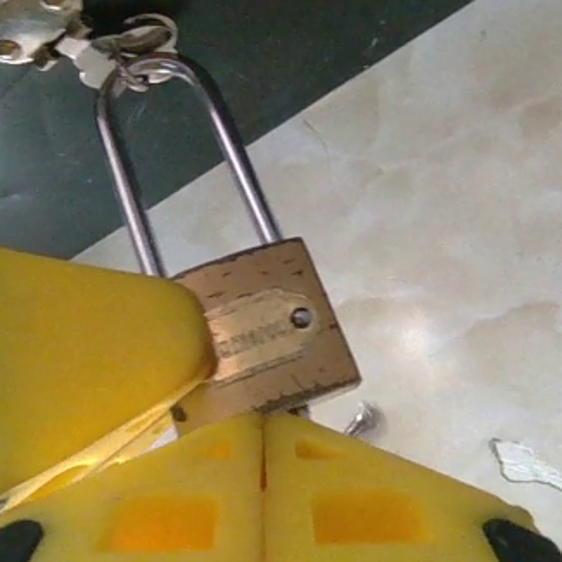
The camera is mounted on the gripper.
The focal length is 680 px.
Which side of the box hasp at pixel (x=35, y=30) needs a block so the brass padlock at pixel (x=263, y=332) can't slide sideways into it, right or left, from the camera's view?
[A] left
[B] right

[B] right

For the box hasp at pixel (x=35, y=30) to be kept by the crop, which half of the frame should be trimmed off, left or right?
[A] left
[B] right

[B] right

